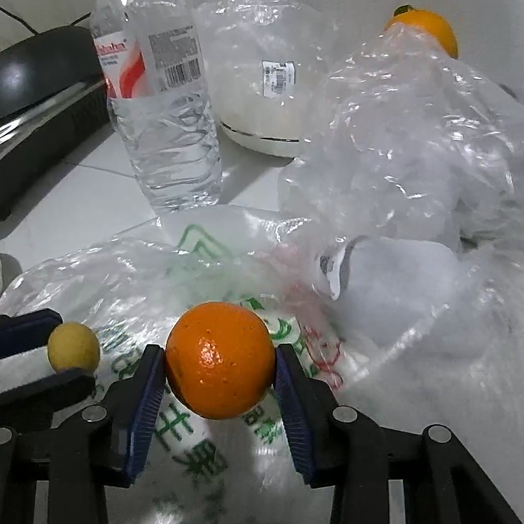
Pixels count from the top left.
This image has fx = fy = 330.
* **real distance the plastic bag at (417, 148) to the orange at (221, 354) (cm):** 11.1
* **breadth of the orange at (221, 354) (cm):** 3.9
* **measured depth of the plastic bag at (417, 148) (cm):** 10.8
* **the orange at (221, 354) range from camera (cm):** 10.4
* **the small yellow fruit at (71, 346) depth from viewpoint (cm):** 11.7
